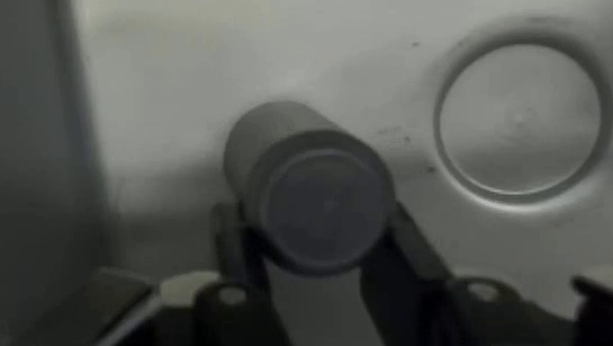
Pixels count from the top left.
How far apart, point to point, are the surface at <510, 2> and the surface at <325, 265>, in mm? Best guess: 82 mm.
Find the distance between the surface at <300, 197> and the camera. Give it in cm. 14.6 cm.
